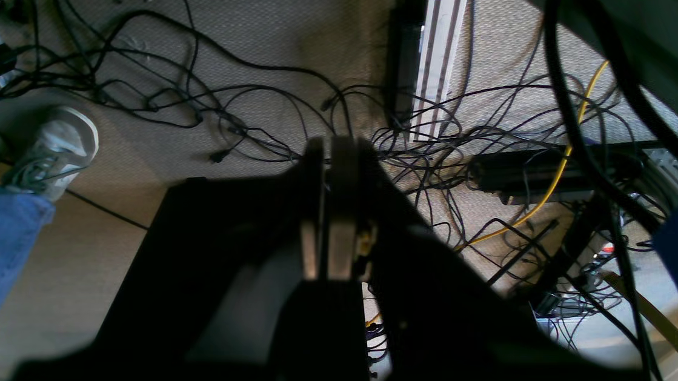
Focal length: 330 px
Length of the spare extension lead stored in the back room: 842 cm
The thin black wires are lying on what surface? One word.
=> Carpet
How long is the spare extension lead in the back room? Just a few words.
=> 842 cm long
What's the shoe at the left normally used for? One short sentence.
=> It's worn on a foot to protect it while walking.
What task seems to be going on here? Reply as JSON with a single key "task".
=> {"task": "unclear, possibly handling or sorting tangled cables on the floor"}
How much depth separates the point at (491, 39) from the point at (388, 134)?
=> 14.9 centimetres
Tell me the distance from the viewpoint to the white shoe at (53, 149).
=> 65.9 centimetres
